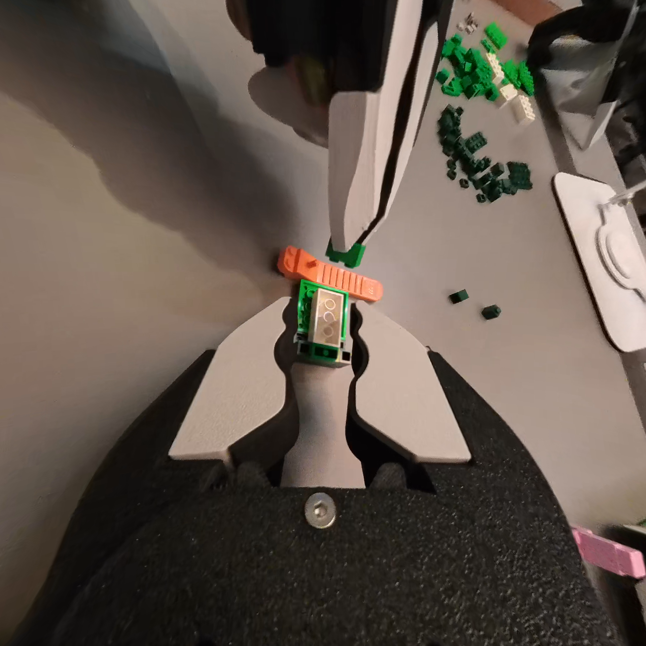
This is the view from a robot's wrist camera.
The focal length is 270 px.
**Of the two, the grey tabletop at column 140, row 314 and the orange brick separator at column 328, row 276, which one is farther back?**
the orange brick separator

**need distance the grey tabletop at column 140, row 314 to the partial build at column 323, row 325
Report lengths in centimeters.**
9 cm

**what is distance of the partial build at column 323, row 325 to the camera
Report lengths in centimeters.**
15 cm

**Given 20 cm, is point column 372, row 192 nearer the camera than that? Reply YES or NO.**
YES

